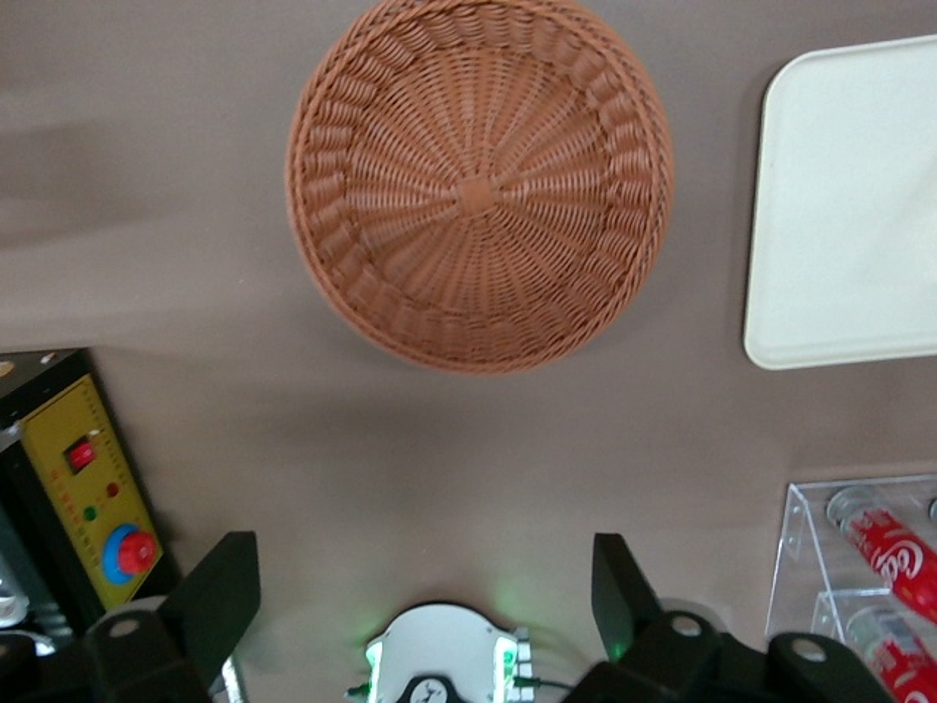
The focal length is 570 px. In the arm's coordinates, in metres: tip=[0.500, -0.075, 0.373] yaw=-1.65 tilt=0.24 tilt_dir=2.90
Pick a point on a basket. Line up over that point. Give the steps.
Basket: at (482, 182)
Spot straight below the gripper: (471, 257)
Gap right in the image ≈ 0.009 m
Gap up in the image ≈ 0.063 m
Image right, in the arm's axes = (cos(yaw), sin(yaw)) = (cos(-1.65), sin(-1.65)) = (-0.079, -0.997)
Image up, in the arm's axes = (-sin(yaw), cos(yaw)) = (0.997, -0.079)
Move = gap right × image right + gap up × image up = 0.009 × (-0.079, -0.997) + 0.063 × (0.997, -0.079) = (0.062, -0.014) m
New position = tip + move = (0.500, -0.075) + (0.062, -0.014) = (0.562, -0.089) m
Length of the move = √(0.062² + (-0.014)²) = 0.064 m
Lined up already (within 0.02 m)? 0.064 ≥ 0.02, so no
